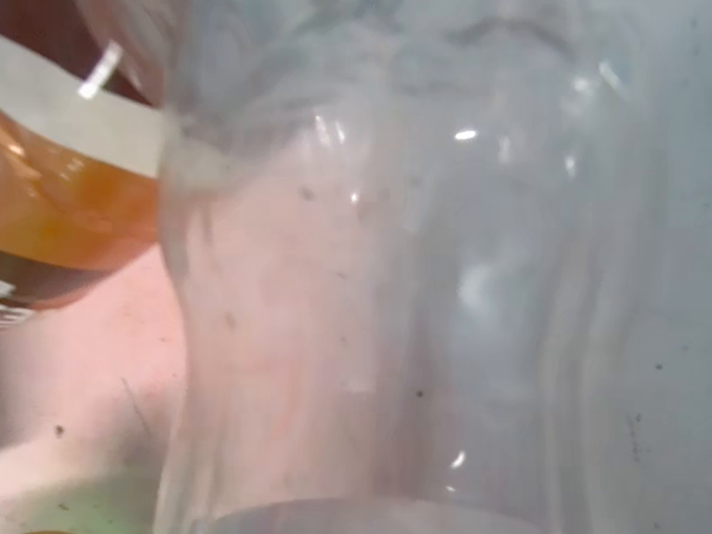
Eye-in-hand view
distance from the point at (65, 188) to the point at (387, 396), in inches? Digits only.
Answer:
2.9
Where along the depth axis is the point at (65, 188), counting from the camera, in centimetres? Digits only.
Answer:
10.1
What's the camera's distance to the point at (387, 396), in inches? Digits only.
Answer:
4.8
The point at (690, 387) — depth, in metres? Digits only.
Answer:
0.106
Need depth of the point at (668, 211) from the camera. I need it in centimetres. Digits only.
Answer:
11.3
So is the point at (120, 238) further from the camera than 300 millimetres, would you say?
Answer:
Nope.
